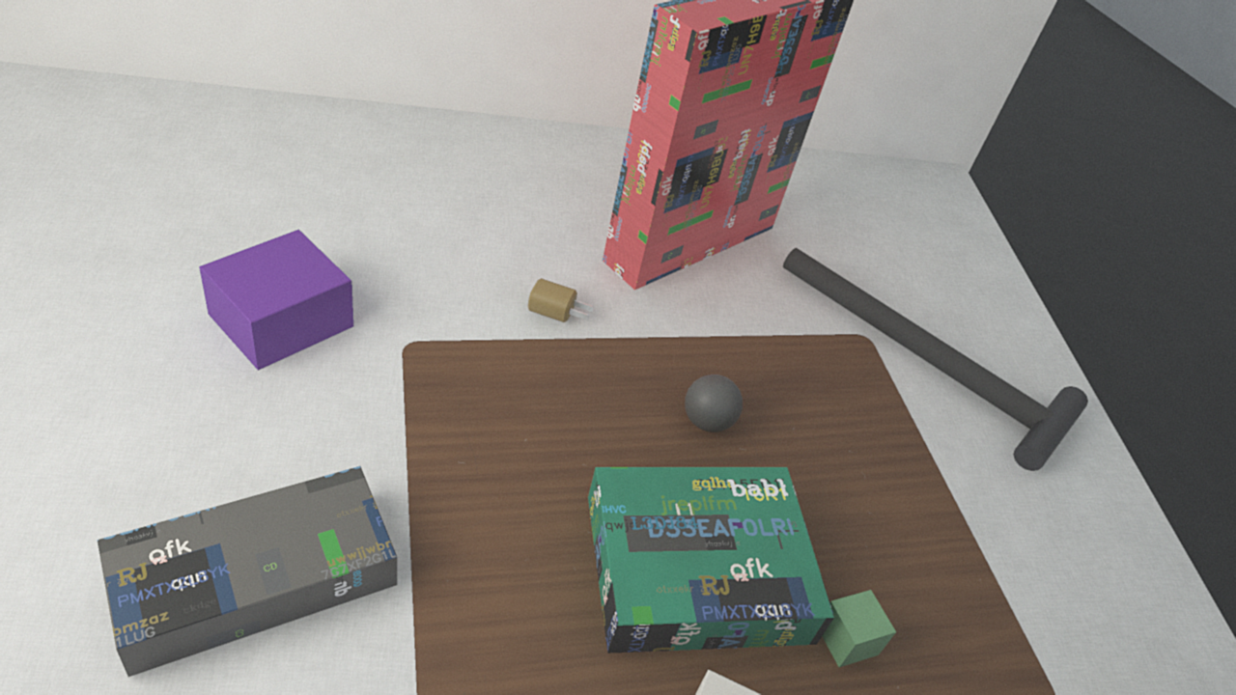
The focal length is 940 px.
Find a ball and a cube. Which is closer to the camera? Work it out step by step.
Ball: at (714, 403), depth ≈ 77.0 cm
Cube: at (857, 628), depth ≈ 65.2 cm
Compare the depths: 65.2 < 77.0
Closer: cube
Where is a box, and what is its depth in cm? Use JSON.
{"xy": [716, 127], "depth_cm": 83.1}
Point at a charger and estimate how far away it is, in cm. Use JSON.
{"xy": [555, 301], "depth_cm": 85.2}
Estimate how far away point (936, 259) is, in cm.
104.2
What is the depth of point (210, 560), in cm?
60.4
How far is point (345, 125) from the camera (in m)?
1.033
